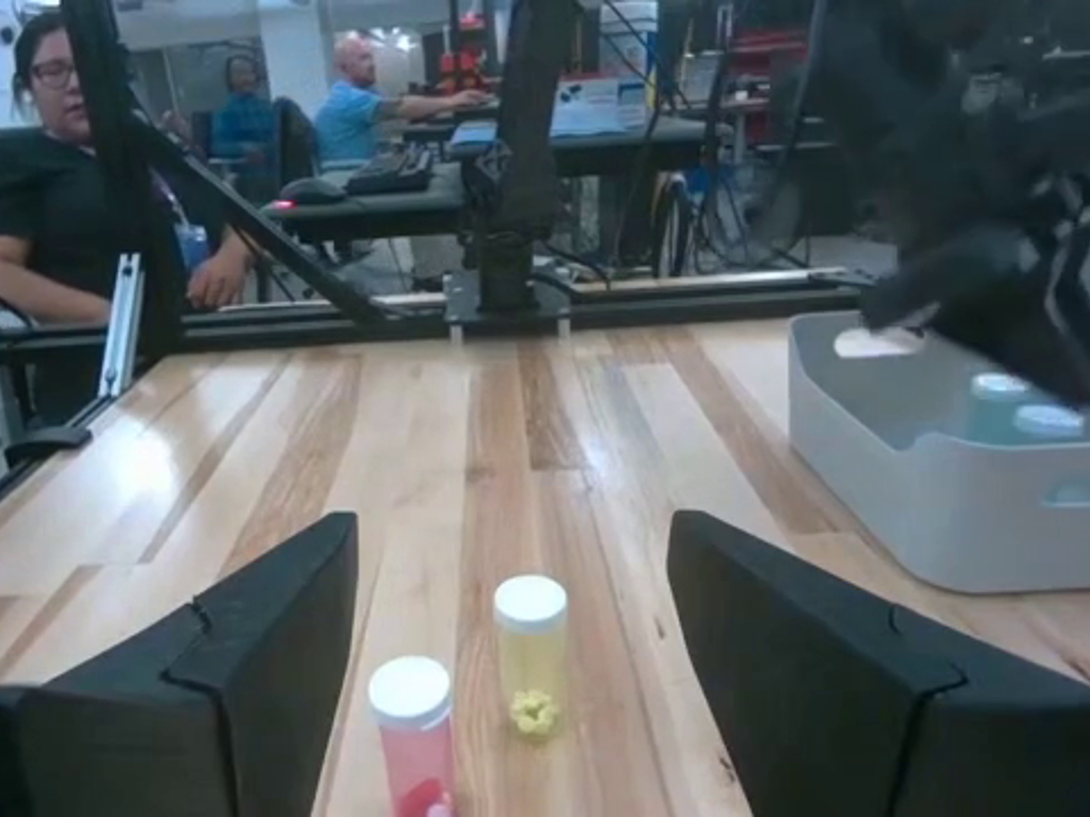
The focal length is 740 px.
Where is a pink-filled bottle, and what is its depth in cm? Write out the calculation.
Position in the image: (409, 688)
Opposite edges: (381, 737), (449, 735)
Size in the image = √((449 - 381)² + (737 - 735)²) = 68 px
Actual size ≈ 2.2 cm
Depth = focal length · actual size / size in the image = 740 · 2.2 / 68 = 23.9 cm
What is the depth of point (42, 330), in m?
0.782
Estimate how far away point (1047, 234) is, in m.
0.316
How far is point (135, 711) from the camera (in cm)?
4.6
